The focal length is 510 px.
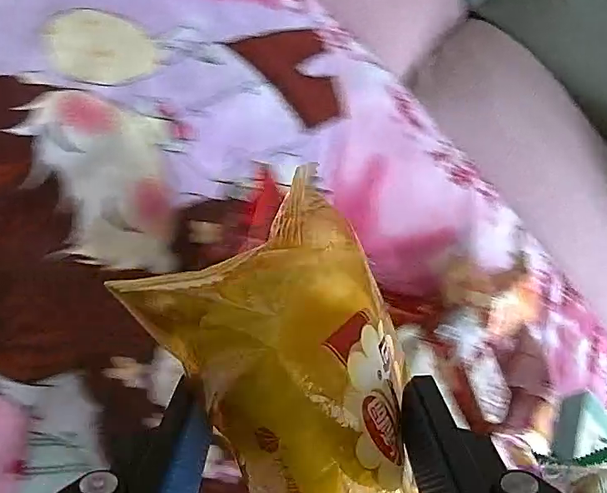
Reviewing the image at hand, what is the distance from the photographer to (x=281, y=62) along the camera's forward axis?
1.058ft

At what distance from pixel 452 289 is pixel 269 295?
8.61 inches

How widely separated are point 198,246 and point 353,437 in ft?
0.483

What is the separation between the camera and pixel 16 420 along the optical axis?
151 millimetres

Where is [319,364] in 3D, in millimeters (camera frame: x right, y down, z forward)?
(3, 24, 101)

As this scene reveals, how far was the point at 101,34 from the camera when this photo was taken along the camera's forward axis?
0.777 feet

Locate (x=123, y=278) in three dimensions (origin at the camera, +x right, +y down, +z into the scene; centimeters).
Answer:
(-7.4, 1.3, 20.2)

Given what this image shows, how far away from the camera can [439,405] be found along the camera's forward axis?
0.328 feet

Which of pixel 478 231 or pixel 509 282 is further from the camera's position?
pixel 478 231

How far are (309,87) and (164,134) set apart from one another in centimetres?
12.7

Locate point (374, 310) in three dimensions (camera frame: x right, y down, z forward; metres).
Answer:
(0.016, 0.014, 0.115)

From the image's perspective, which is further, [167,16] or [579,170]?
[579,170]

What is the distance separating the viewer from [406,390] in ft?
0.359

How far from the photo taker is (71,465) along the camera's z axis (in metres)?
0.156

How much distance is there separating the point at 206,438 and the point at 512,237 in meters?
0.387

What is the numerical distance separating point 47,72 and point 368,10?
39.3 cm

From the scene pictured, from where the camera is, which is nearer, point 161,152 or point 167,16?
point 161,152

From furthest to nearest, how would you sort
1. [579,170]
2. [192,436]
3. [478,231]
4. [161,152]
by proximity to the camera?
[579,170] → [478,231] → [161,152] → [192,436]

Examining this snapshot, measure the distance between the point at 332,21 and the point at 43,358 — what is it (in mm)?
362

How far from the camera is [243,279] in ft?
0.347

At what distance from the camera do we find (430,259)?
333mm

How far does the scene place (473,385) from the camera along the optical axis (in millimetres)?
252

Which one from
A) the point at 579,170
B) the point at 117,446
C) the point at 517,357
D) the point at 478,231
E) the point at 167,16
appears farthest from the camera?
the point at 579,170
